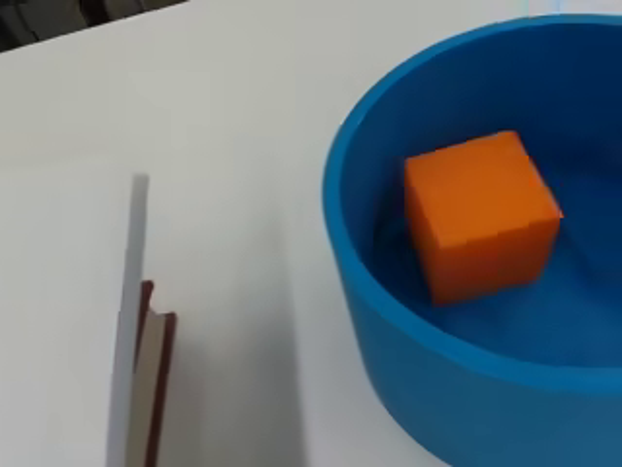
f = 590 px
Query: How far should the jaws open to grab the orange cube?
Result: 6.6 centimeters.
